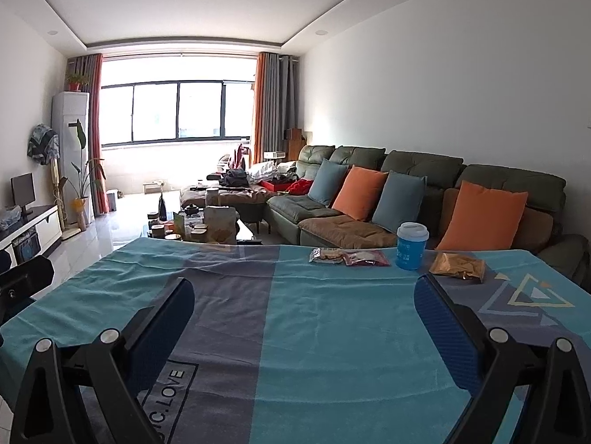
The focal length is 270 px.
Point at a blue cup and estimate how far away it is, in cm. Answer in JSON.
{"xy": [412, 234], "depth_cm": 45.1}
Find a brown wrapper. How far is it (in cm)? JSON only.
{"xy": [446, 264], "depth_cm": 45.1}
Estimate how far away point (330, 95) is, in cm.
323.8
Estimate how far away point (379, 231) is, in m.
1.688
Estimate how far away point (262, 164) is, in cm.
341.2
